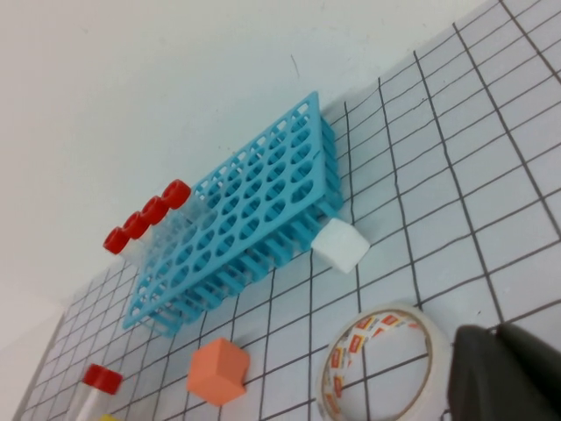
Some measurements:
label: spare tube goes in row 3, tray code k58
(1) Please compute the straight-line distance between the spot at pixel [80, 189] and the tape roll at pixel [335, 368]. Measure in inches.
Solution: Roughly 21.4 inches in a straight line.
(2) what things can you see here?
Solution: blue rack, red-capped tubes, tape roll, white and orange blocks
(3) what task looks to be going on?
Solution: putting tubes in a rack
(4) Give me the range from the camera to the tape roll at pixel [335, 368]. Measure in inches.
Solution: I'd say 13.5 inches.
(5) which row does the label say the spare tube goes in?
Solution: the label says it goes in row 3.
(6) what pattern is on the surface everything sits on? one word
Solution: grid
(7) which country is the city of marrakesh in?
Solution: morocco
